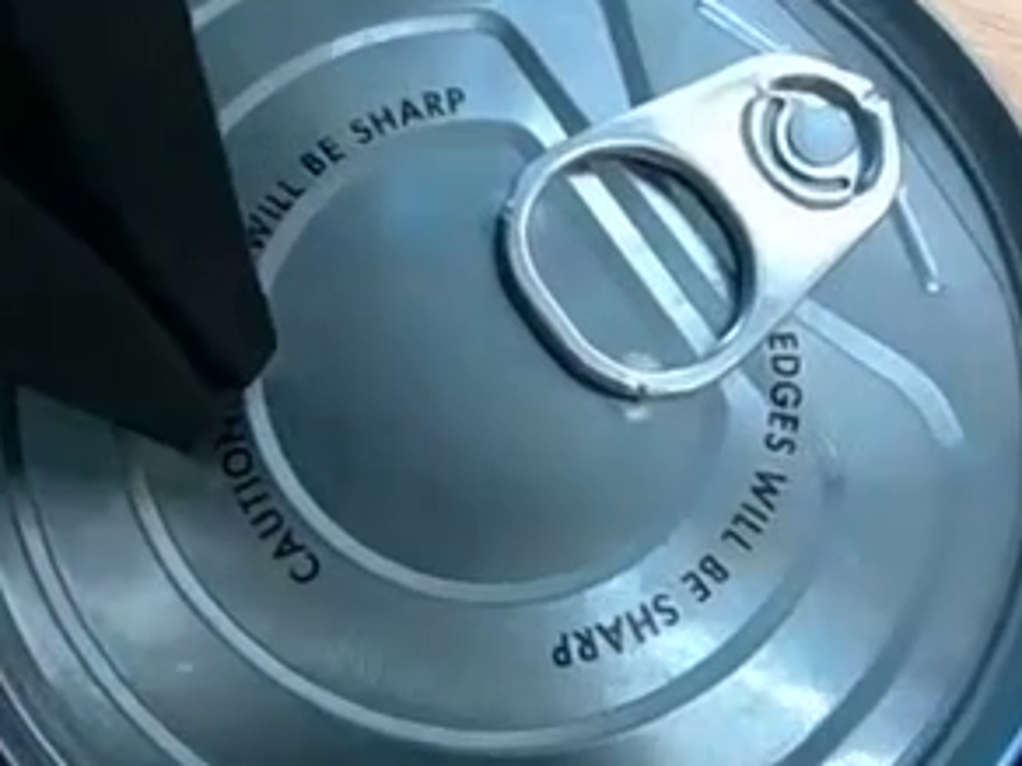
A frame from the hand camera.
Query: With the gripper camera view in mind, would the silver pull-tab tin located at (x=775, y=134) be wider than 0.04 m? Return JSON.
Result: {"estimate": false}
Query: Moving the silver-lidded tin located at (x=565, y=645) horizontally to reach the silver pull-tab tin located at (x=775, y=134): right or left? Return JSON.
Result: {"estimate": "right"}
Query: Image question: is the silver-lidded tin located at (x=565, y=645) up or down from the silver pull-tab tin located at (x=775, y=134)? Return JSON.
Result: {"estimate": "down"}
